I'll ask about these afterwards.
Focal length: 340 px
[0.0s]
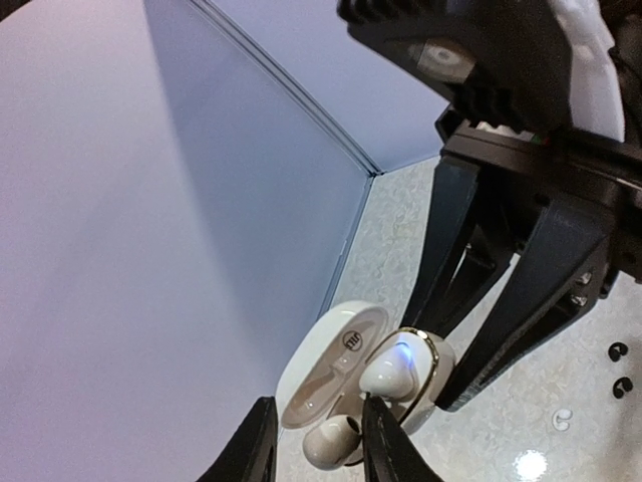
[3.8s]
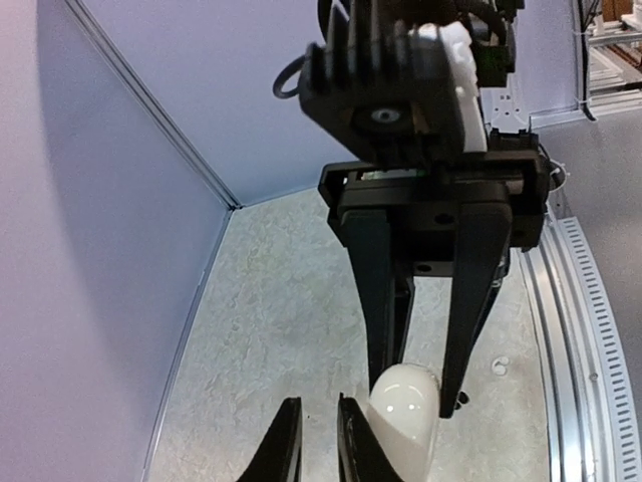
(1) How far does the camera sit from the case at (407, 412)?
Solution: about 0.091 metres
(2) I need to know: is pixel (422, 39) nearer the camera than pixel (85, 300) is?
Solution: yes
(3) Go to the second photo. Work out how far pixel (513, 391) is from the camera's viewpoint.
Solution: about 0.381 metres
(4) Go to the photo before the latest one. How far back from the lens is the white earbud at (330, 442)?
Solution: about 0.091 metres
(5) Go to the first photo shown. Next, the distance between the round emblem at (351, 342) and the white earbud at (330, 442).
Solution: about 0.032 metres
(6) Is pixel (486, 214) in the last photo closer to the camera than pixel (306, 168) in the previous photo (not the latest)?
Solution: yes
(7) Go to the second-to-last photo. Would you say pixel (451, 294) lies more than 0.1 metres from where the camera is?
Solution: yes
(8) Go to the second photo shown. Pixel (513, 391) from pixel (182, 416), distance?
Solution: about 0.605 metres
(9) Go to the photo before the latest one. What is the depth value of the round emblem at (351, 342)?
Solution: about 0.102 metres
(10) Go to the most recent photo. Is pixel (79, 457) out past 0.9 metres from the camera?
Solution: no
